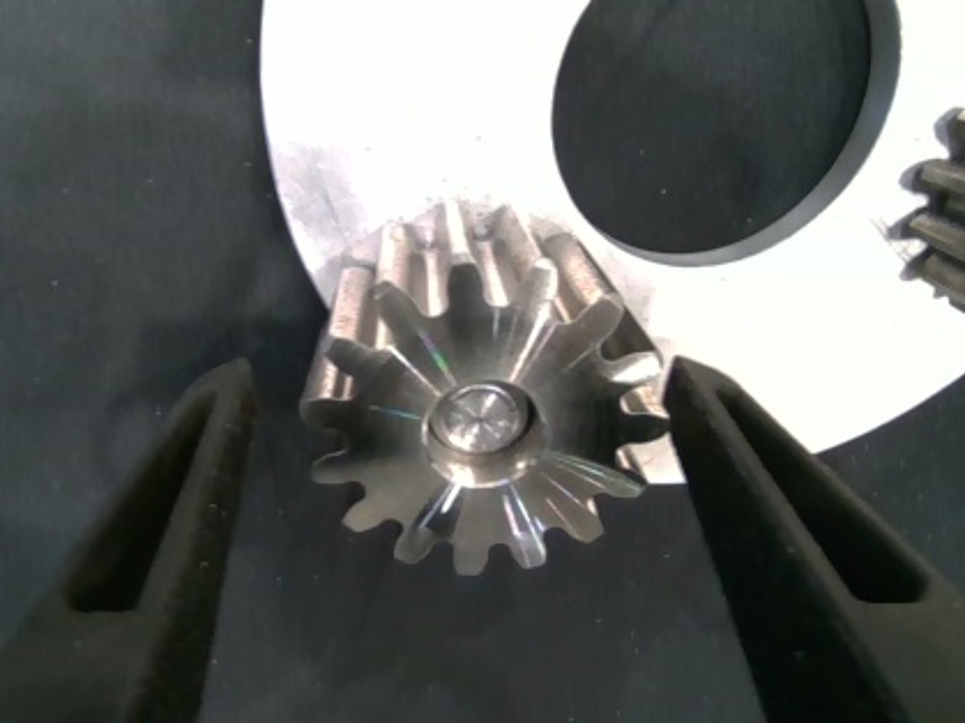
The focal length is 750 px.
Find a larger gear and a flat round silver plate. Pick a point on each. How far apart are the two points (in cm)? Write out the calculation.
Larger gear: at (484, 438), depth ~ 10.7 cm
Flat round silver plate: at (404, 116), depth ~ 11.3 cm
Gap in the image plane ~ 5.0 cm
Depth gap = 11.3 - 10.7 = 0.6 cm
Straight-line distance = sqrt(gap in the image plane**2 + depth gap**2) = sqrt(5.0**2 + 0.6**2) = 5.0 cm
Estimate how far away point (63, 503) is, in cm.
16.2
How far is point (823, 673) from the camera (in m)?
0.078
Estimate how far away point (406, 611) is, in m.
0.173
